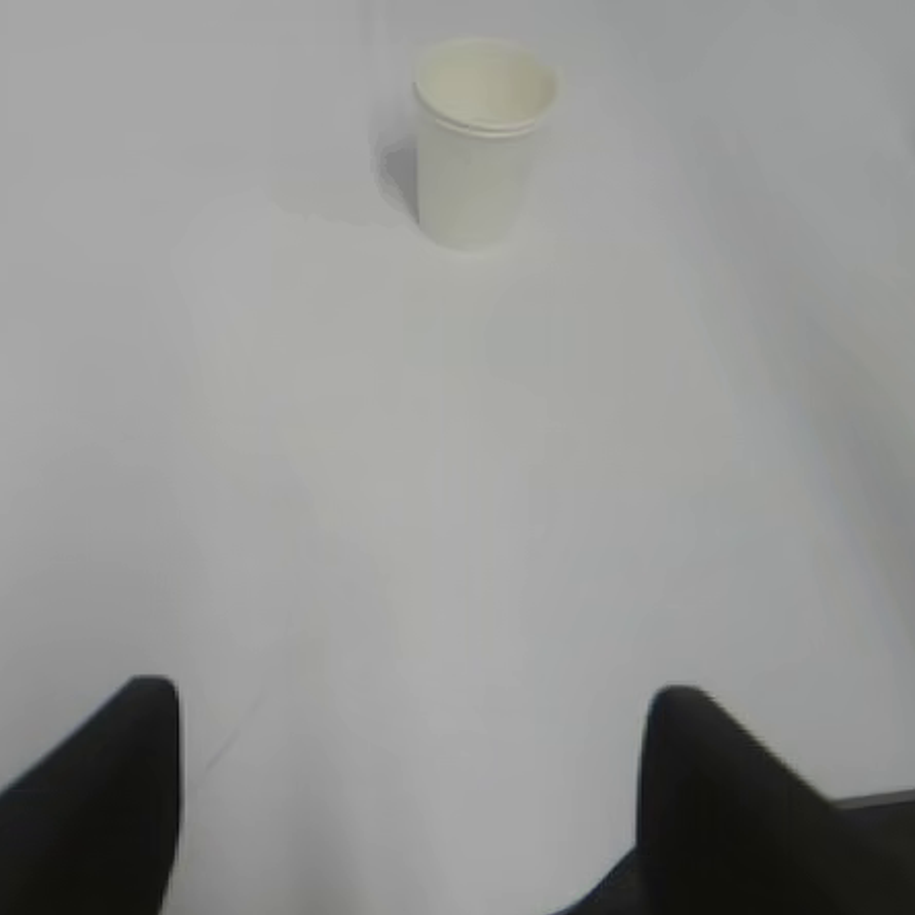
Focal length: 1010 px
Input: For alignment with the paper cup at (484, 142), how much vertical motion in the tool frame does the gripper need?
Output: up 41 mm
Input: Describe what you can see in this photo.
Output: A plain white cup stands on a pale, mostly bare surface near the top of the view. Two dark gripper fingers reach in from the bottom corners. The picture is somewhat blurry, and a dark area shows past the edge of the surface at the lower right.
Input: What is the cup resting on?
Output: It is resting on a pale, smooth-looking surface.
Input: What advance is still needed to bring the fingertips level with the paper cup at (484, 142)?
Output: 397 mm
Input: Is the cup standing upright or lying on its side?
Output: The cup is standing upright.
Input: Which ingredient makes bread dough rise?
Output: Yeast
